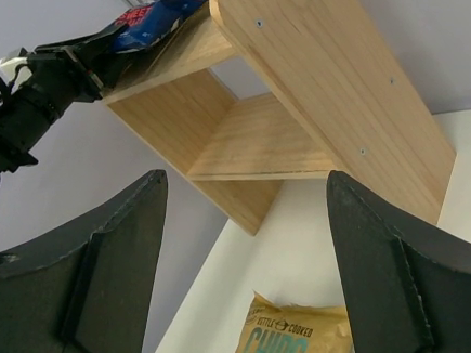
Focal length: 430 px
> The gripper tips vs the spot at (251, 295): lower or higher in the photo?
higher
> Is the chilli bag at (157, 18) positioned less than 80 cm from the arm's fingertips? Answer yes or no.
yes
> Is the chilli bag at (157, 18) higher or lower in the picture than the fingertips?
higher
